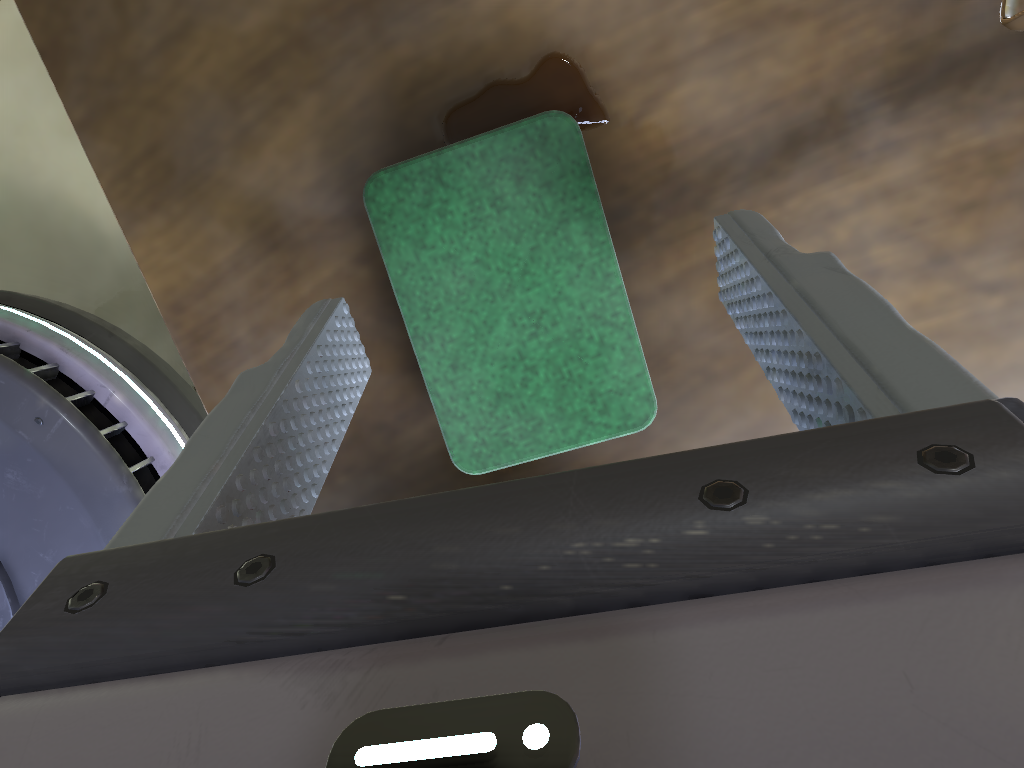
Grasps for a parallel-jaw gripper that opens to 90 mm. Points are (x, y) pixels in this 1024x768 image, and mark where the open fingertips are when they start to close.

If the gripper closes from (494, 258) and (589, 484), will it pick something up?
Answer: No

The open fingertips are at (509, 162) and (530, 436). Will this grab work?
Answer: No

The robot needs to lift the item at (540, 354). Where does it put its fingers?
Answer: [[392, 334], [651, 255]]

